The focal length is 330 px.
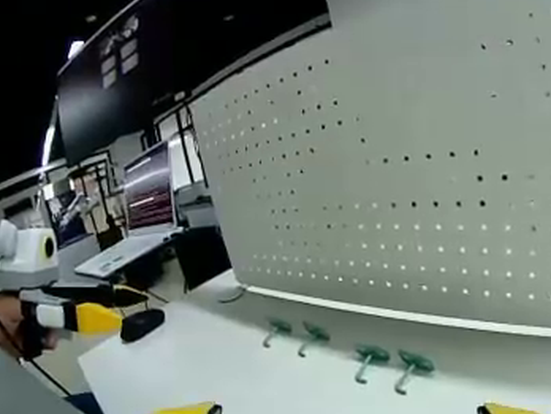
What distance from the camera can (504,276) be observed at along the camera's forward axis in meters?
0.284

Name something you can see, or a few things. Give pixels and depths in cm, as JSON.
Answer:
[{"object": "plate", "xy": [483, 164], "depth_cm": 27.6}]

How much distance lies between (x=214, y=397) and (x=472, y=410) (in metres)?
0.280

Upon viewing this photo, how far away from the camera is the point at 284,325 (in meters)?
0.459

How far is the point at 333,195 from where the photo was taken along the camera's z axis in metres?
0.424

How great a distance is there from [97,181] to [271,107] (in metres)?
4.838

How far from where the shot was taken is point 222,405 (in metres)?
0.326

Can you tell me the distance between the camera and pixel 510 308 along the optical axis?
284mm

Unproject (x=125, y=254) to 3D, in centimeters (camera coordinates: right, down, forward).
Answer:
(-40.1, 11.1, 82.0)

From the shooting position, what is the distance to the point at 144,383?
403 millimetres

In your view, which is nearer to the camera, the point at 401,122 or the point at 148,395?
the point at 401,122

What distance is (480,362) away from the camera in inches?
10.43

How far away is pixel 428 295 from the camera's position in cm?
35.9

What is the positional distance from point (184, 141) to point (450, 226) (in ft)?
18.521

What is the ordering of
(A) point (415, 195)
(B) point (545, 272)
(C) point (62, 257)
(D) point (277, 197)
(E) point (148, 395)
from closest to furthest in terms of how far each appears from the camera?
(B) point (545, 272)
(A) point (415, 195)
(E) point (148, 395)
(D) point (277, 197)
(C) point (62, 257)

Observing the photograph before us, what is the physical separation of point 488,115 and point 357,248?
0.234 m

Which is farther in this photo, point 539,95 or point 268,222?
point 268,222

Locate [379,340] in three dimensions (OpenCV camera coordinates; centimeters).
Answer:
(12.2, 16.0, 36.6)
